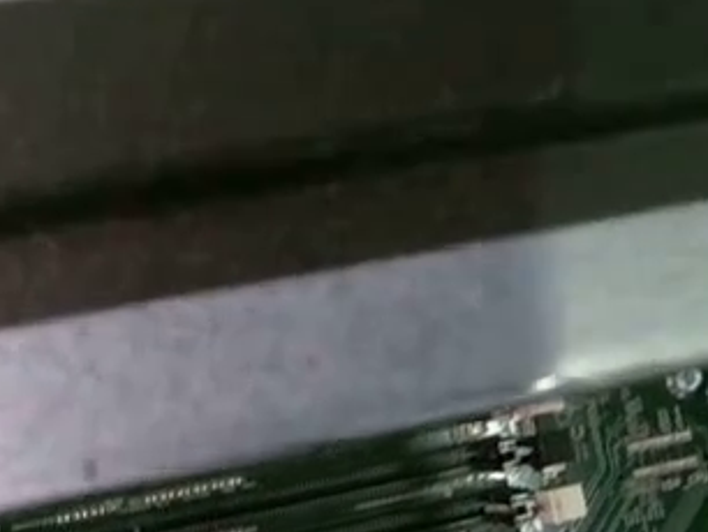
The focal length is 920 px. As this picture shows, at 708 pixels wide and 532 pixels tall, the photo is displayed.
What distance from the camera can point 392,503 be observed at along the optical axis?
7.19 inches

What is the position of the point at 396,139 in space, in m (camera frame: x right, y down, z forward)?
(0.002, -0.005, 0.036)

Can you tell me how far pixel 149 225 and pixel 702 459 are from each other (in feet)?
0.63

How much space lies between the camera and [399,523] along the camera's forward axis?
182mm

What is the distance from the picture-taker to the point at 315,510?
18.0 cm

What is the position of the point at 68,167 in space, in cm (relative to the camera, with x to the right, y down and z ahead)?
(-1.0, -0.4, 3.3)

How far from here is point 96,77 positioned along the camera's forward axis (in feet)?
0.11

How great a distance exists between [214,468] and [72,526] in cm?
15.1

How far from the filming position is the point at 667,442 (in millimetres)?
201

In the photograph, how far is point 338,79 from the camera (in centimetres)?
3.6

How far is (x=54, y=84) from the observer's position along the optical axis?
33mm

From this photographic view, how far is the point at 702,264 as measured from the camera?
3.9cm

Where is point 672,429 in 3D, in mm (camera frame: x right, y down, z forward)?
(68, 35, 202)

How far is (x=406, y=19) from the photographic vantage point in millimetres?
37

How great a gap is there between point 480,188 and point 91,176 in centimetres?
1.5
